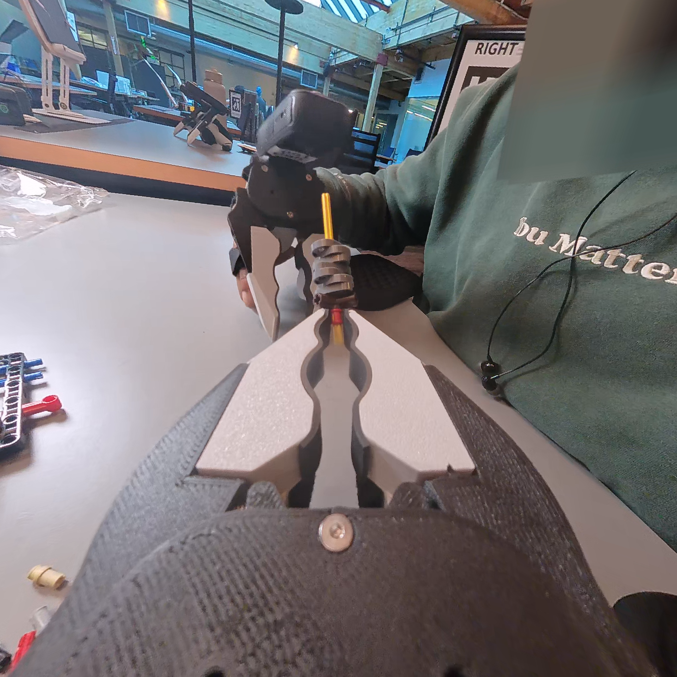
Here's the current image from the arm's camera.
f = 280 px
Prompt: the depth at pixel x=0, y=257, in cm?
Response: About 30.2cm

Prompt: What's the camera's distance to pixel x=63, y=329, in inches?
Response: About 9.3in

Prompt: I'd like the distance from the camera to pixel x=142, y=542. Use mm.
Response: About 52mm

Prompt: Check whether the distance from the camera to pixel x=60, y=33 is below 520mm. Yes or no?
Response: No

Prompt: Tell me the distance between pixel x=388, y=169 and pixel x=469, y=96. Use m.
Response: About 0.140m

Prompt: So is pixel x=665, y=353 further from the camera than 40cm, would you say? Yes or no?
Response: No

